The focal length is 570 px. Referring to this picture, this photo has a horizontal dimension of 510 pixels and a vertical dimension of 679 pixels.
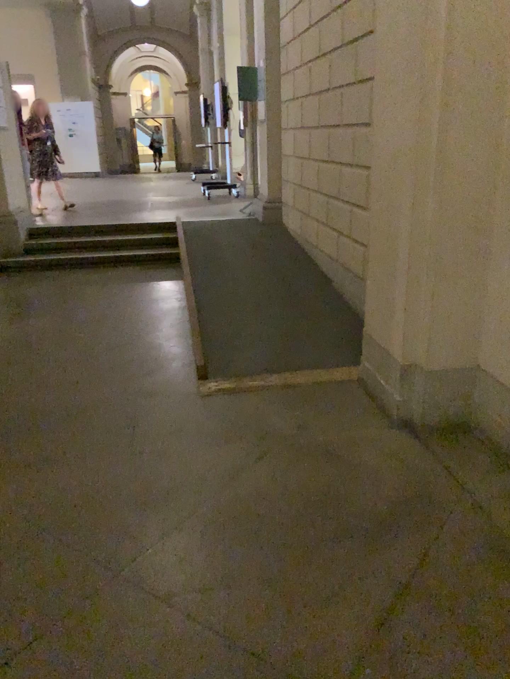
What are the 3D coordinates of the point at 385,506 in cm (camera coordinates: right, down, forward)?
(52, 70, 225)

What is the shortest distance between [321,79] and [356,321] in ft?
7.02

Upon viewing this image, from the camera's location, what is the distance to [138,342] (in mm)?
4148

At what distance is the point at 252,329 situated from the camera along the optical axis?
4.11 metres

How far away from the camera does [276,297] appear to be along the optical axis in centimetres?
469

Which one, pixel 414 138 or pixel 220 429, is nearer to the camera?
pixel 414 138

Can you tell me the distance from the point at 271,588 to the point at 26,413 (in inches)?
73.6

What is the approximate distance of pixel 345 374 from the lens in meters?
3.44

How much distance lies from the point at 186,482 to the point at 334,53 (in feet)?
11.6

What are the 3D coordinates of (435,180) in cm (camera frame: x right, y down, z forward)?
(80, -67, 249)

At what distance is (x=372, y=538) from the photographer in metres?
2.08

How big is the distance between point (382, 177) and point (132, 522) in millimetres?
1956

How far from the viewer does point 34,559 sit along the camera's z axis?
2031 mm

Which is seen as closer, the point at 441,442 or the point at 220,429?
the point at 441,442

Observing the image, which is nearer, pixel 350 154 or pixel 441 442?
pixel 441 442

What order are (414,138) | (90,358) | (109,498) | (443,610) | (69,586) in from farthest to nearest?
(90,358), (414,138), (109,498), (69,586), (443,610)

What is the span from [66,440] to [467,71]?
97.7 inches

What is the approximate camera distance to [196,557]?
6.63ft

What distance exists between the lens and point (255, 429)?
2885mm

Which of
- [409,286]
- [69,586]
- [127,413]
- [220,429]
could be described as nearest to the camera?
[69,586]

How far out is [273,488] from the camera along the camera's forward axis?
2.40 m

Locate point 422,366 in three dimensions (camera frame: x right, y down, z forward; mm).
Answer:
(820, 166, 2756)

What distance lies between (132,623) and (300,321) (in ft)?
9.10
